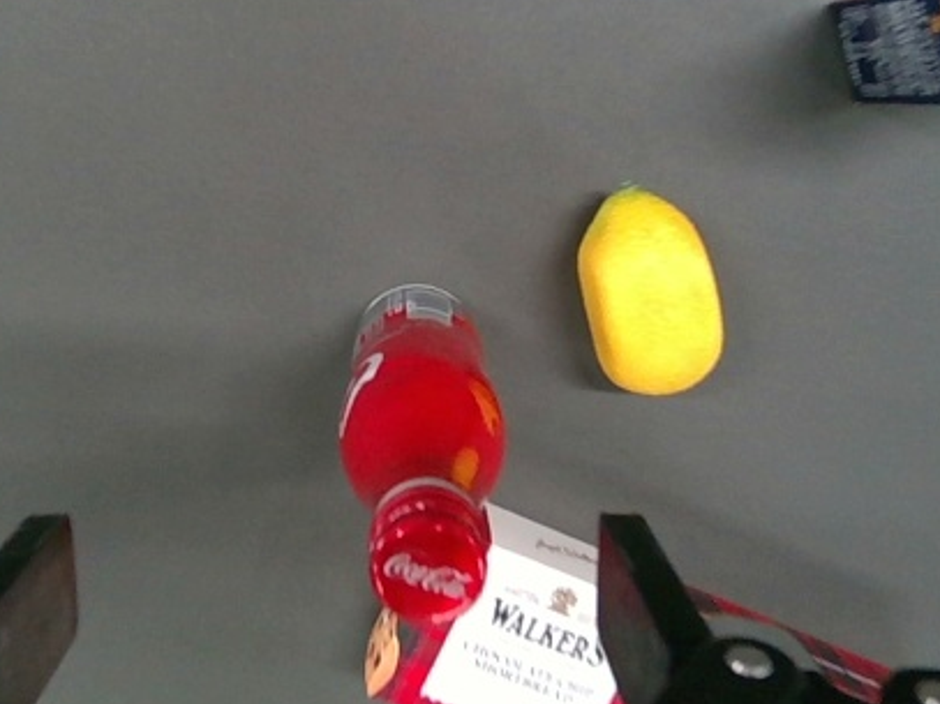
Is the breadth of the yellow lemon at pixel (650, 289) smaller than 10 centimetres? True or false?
True.

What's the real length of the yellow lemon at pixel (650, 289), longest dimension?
Around 8.4 centimetres.

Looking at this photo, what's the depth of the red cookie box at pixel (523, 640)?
Around 36.2 centimetres.

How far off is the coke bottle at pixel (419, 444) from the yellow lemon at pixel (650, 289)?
Around 13.2 centimetres.

